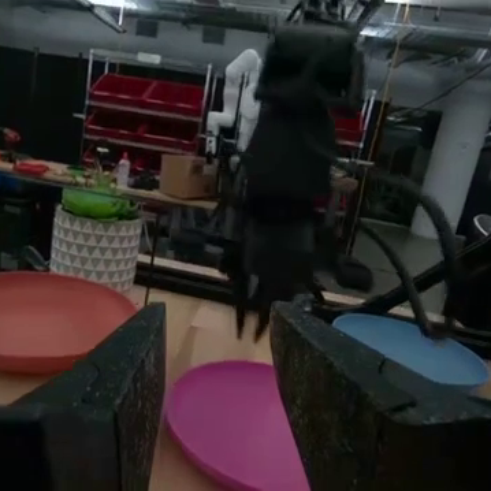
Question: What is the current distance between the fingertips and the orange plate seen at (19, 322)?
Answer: The gap is 44.4cm.

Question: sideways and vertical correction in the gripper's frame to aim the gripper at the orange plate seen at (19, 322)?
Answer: Move 19.9cm to the left and 19.4cm down.

